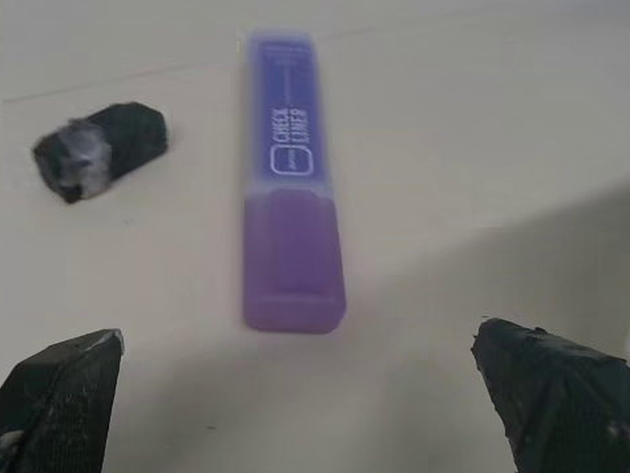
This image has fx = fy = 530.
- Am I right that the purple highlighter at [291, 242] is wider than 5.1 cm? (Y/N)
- N.
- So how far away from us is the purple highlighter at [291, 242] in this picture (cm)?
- 13.6 cm.
